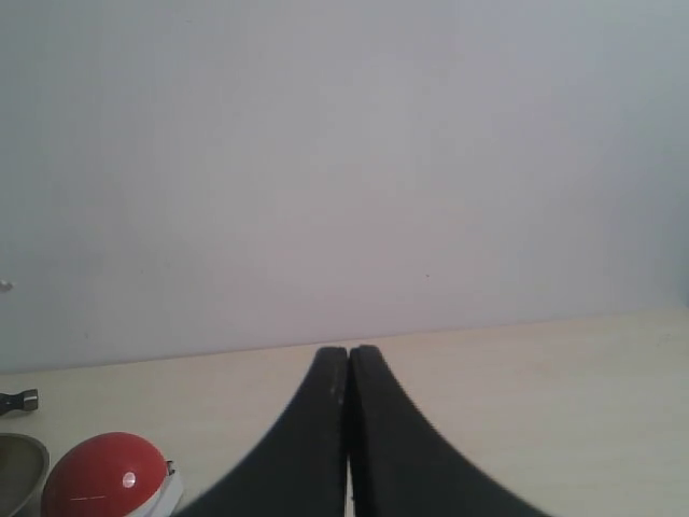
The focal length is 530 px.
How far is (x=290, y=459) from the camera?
7.4 centimetres

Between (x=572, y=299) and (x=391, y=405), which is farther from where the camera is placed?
(x=572, y=299)

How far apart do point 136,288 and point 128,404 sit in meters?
0.147

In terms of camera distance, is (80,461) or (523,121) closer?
(80,461)

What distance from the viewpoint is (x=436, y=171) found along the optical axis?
25.26 inches

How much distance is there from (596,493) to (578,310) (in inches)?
12.92

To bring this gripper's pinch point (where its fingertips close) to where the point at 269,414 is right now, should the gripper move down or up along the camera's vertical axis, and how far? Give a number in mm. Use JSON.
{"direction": "down", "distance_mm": 151}

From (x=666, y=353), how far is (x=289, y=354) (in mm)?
439

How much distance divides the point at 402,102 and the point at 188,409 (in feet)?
1.376

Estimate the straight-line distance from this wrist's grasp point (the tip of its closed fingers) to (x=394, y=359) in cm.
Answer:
54.0

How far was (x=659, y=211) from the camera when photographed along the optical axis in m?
0.663

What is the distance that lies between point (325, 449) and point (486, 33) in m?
0.603

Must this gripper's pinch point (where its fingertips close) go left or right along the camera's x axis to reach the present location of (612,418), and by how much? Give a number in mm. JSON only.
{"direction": "right", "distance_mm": 247}

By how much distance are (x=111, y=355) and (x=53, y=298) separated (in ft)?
0.340

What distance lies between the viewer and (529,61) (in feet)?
1.991

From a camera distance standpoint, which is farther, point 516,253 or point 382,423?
point 516,253

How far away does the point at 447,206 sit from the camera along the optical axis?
2.147ft

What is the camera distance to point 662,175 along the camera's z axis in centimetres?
65.0

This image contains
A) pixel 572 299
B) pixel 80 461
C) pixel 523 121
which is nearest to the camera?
pixel 80 461

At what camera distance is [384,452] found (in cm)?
7.5

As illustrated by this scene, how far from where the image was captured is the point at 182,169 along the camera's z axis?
638 millimetres

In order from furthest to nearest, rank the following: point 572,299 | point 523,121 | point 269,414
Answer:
point 572,299, point 523,121, point 269,414

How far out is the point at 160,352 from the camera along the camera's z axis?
0.707 m

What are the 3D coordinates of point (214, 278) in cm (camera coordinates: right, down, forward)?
(-16.4, 5.2, 68.0)

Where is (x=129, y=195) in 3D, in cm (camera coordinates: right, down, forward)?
(-25.8, -5.1, 64.6)

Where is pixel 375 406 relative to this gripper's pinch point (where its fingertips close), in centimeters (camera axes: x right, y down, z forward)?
(0.4, -0.5, -3.1)

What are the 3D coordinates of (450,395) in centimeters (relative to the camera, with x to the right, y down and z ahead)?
(11.3, 16.6, 55.8)
